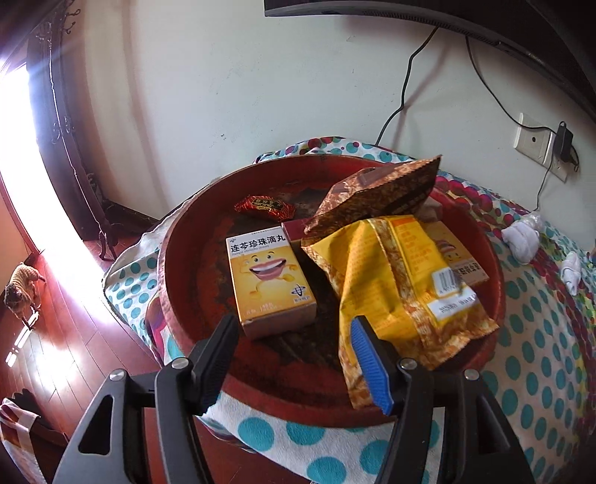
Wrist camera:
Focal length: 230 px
[request] How many centimeters is the small red wrapped candy from the camera along each axis? The axes are x right, y down, z forward; give signed x, y, z.
[reply] -3.2, -5.6, 24.7
